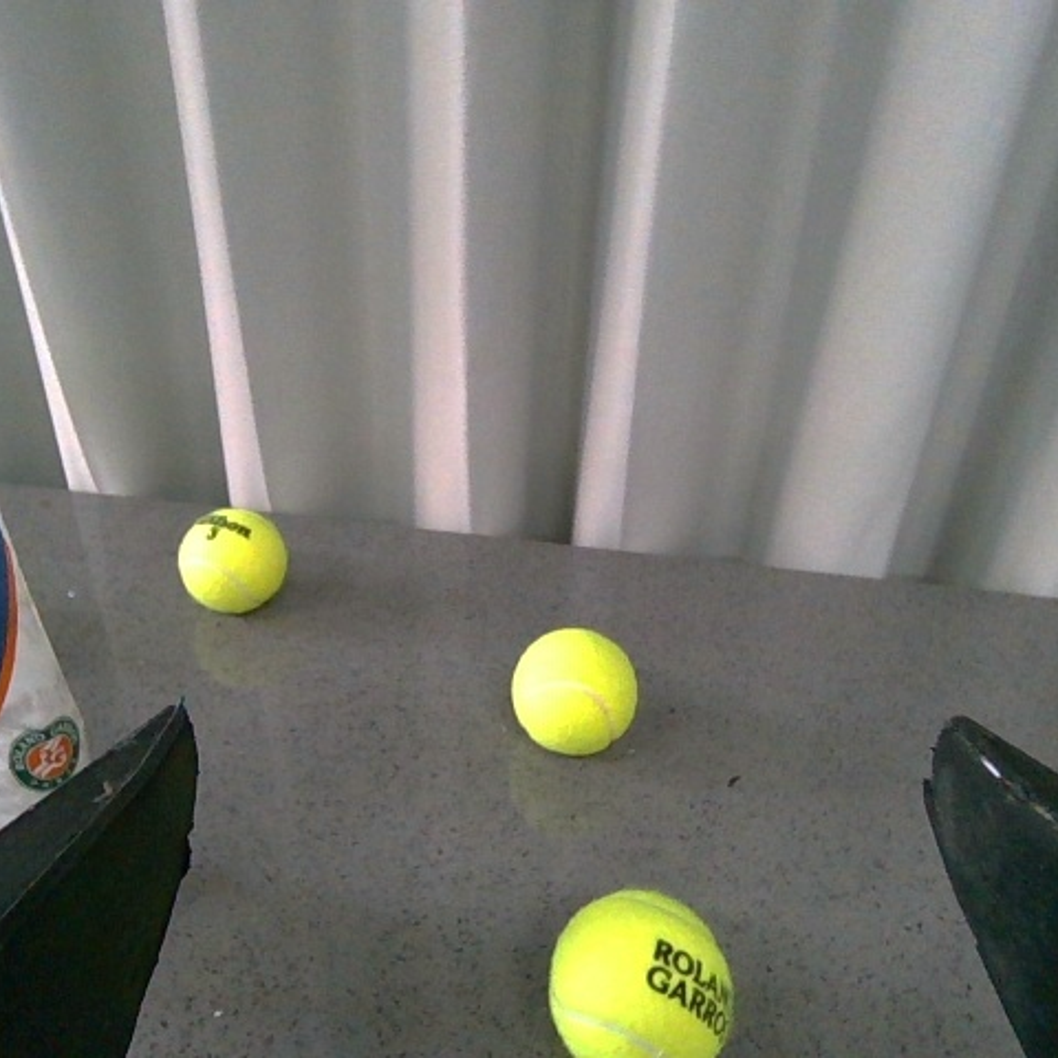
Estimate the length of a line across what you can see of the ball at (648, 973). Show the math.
Real span ≈ 6.3 cm
Edge pixels: (552, 973), (728, 973)
Span in pixels = 728 − 552 = 176 px
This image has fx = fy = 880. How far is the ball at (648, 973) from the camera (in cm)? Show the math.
Distance from the camera = focal length × real span / span in pixels = 880 × 6.3 / 176 = 31.5 cm
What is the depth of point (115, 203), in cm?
62.5
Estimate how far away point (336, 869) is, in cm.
41.8
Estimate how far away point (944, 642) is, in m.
0.587
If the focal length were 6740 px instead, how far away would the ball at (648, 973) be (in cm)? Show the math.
Distance from the camera = focal length × real span / span in pixels = 6740 × 6.3 / 176 = 241.3 cm
